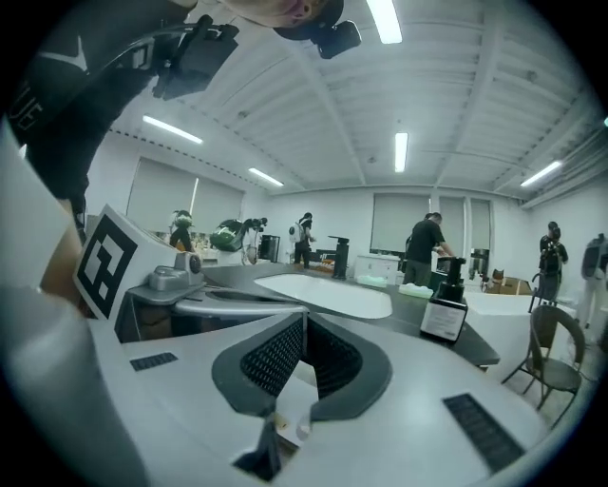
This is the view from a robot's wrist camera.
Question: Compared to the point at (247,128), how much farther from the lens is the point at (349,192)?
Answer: 1.92 meters

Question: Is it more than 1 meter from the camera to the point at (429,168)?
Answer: yes

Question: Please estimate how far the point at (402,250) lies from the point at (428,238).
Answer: 1.87 meters

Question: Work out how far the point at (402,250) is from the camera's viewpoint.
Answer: 3.32 meters

